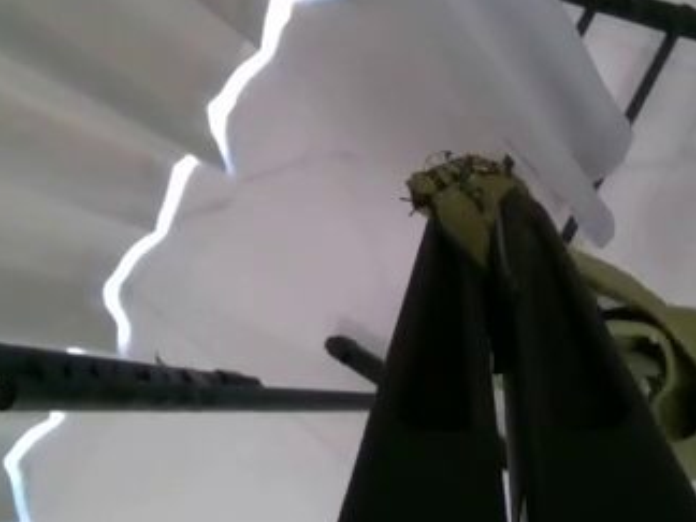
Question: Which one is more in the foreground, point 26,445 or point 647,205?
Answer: Point 647,205, I think.

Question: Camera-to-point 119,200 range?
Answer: About 1.37 m from the camera.

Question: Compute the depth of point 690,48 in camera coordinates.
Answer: Approximately 1.04 m.

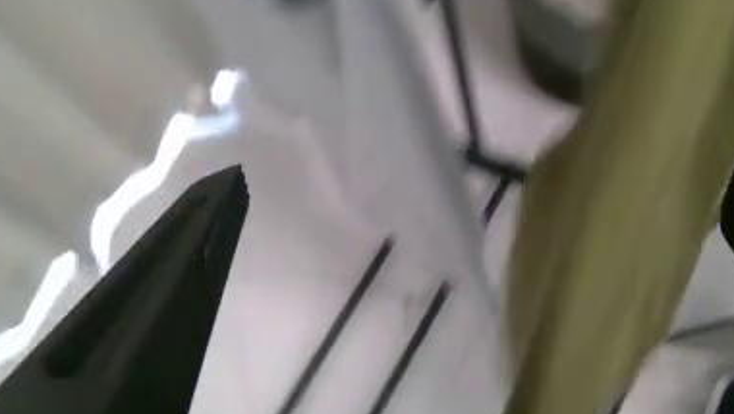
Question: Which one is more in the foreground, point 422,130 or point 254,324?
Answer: Point 422,130, I think.

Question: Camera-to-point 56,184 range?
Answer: About 1.30 m from the camera.

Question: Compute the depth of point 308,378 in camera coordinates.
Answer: Approximately 1.14 m.

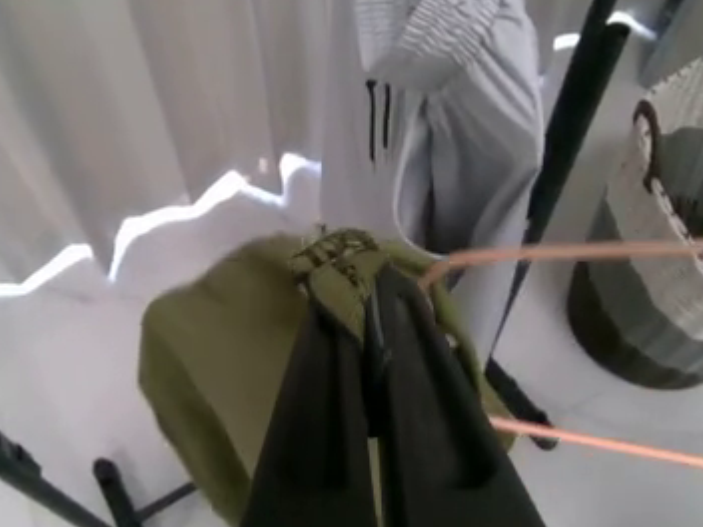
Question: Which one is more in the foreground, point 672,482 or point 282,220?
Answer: Point 672,482, I think.

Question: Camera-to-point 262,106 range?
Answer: About 1.41 m from the camera.

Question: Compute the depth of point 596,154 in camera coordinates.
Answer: Approximately 1.60 m.

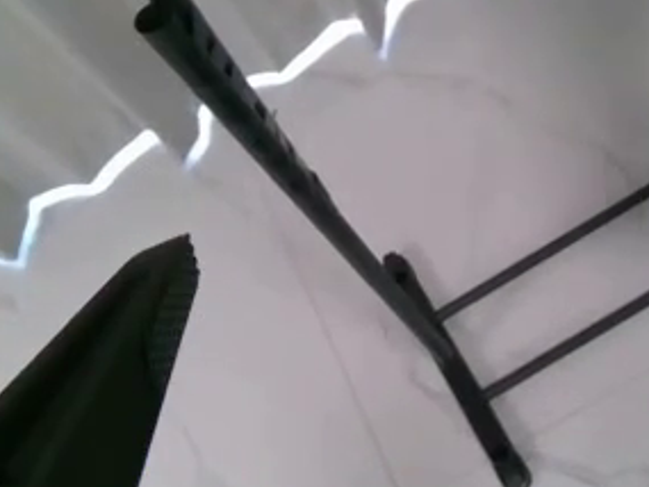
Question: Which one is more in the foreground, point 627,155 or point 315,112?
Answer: Point 627,155, I think.

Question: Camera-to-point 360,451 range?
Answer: About 1.08 m from the camera.

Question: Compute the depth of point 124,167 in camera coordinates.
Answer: Approximately 1.50 m.

